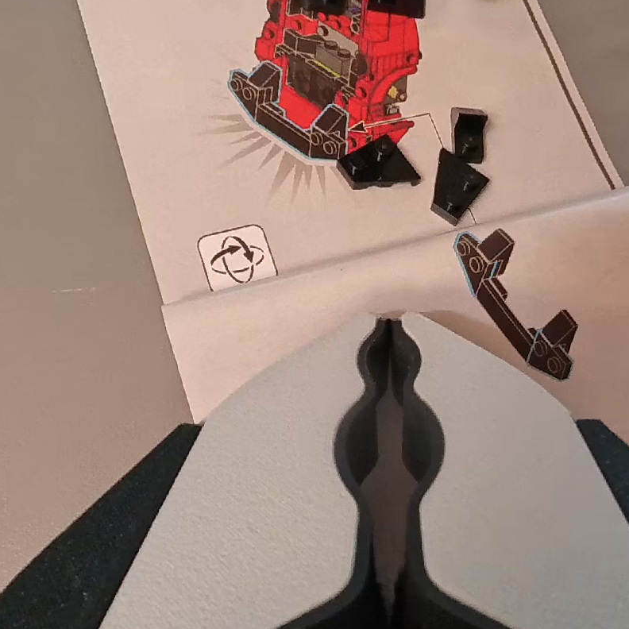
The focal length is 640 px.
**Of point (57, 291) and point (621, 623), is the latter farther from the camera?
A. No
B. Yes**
A

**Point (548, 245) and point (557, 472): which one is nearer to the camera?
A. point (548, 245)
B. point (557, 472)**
B

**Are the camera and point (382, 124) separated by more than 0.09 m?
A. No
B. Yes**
B

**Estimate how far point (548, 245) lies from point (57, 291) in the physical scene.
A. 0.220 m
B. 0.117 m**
B

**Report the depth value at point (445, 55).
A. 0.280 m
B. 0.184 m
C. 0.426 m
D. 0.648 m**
B

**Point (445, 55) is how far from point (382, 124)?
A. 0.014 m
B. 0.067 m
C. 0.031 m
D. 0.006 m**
C

